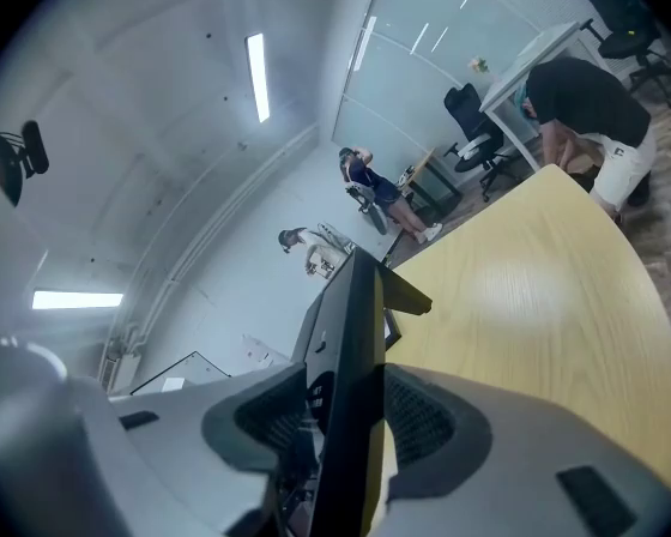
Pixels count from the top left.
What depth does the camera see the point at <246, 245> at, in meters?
about 3.07 m
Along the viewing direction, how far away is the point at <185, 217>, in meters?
about 2.57 m
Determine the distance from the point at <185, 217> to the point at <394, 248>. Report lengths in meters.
about 3.80 m
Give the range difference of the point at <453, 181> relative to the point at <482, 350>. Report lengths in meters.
about 2.22 m
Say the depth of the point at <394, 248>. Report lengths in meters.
about 3.34 m
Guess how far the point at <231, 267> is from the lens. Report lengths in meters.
about 2.97 m
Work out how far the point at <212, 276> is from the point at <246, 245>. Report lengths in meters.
about 0.82 m
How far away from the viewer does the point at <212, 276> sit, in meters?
about 2.89 m
